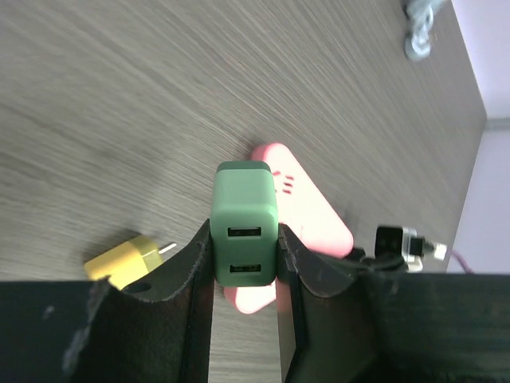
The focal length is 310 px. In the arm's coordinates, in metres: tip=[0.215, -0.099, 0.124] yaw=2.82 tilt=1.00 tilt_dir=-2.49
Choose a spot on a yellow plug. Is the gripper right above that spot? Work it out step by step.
Yellow plug: pixel (130, 261)
Spot straight below the gripper: (248, 231)
Offset right in the image: about -0.024 m
Offset up in the image: about -0.031 m
Image right, in the arm's axes = (cos(yaw), sin(yaw)) = (cos(2.82), sin(2.82)) = (-0.949, 0.316)
Image up, in the arm's axes = (-sin(yaw), cos(yaw)) = (-0.316, -0.949)
Move = offset right * image right + offset up * image up = -0.024 * (-0.949, 0.316) + (-0.031) * (-0.316, -0.949) = (0.033, 0.022) m
Goal = tip + move = (0.215, -0.099) + (0.033, 0.022) = (0.248, -0.077) m
Length of the move = sqrt(0.033^2 + 0.022^2) = 0.040 m
Lined up (within 0.02 m)? 0.040 >= 0.02, so no
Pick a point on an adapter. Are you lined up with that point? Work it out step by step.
Adapter: pixel (243, 221)
Spot straight below the gripper: (248, 231)
Offset right in the image: about -0.023 m
Offset up in the image: about 0.011 m
Image right, in the arm's axes = (cos(yaw), sin(yaw)) = (cos(2.82), sin(2.82)) = (-0.949, 0.316)
Image up, in the arm's axes = (-sin(yaw), cos(yaw)) = (-0.316, -0.949)
Move = offset right * image right + offset up * image up = -0.023 * (-0.949, 0.316) + 0.011 * (-0.316, -0.949) = (0.018, -0.018) m
Goal = tip + move = (0.215, -0.099) + (0.018, -0.018) = (0.233, -0.117) m
Length of the move = sqrt(0.018^2 + (-0.018)^2) = 0.025 m
Lined up (within 0.02 m)? 0.025 >= 0.02, so no
